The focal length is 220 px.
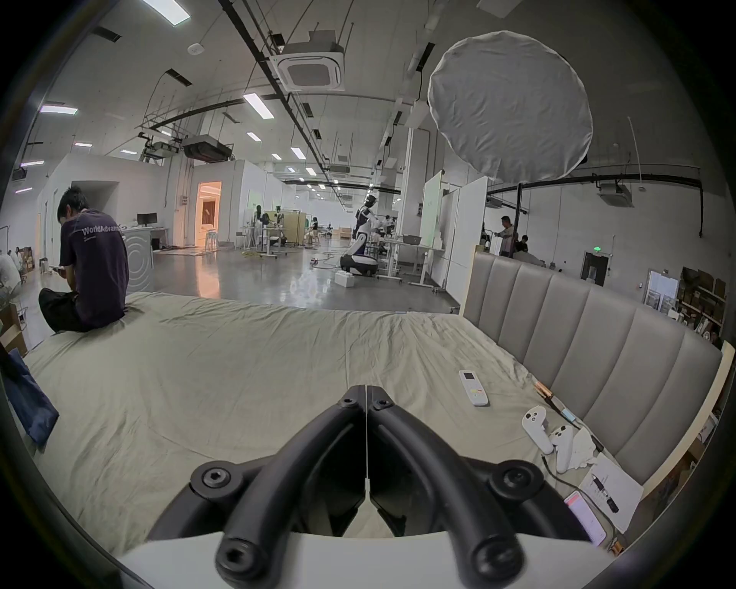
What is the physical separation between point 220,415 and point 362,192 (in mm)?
7309

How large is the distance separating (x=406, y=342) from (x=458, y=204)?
10.227 feet

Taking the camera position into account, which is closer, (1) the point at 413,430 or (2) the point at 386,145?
(1) the point at 413,430

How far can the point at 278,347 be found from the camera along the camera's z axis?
0.640m

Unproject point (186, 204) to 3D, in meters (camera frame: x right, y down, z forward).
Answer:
(-6.085, -3.018, 5.218)

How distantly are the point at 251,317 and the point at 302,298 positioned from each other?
187.1 centimetres

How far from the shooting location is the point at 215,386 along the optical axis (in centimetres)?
41.3

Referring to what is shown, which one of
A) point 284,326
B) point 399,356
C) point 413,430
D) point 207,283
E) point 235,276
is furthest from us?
point 235,276

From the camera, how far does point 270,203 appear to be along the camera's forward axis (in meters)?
6.481

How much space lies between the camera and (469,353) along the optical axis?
71.2cm

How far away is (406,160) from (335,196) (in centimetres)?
258.5

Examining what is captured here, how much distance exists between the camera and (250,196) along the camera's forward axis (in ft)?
19.855

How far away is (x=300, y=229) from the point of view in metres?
6.582

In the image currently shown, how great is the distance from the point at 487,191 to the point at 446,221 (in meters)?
1.545

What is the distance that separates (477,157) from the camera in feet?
3.034

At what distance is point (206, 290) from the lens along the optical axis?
2.468 m

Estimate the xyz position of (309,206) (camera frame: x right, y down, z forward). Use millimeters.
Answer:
(-1952, -2953, 6701)

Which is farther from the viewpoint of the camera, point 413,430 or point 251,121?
point 251,121

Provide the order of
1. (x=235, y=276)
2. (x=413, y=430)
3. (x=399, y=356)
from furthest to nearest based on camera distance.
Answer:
(x=235, y=276) → (x=399, y=356) → (x=413, y=430)

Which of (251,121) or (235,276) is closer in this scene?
(235,276)

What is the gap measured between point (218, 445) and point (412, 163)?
21.364 ft

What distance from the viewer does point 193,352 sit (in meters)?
0.505

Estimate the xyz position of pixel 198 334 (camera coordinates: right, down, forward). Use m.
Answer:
(-0.595, 0.138, 0.606)
